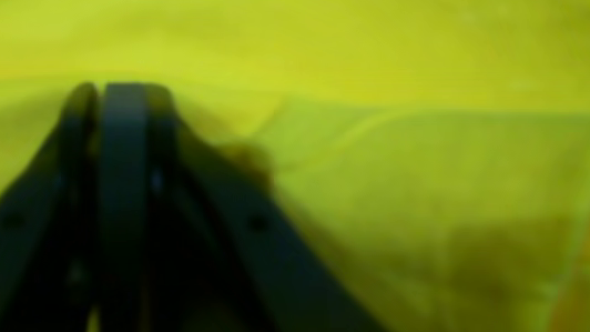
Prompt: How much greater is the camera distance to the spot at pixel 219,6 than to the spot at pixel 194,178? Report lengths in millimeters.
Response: Approximately 54 mm.

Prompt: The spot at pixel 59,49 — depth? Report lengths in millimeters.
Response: Approximately 133 mm.

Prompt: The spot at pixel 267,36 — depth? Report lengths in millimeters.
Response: Approximately 147 mm.

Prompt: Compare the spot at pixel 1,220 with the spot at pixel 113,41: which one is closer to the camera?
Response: The spot at pixel 1,220.

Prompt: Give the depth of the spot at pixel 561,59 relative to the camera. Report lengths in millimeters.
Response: Approximately 158 mm.

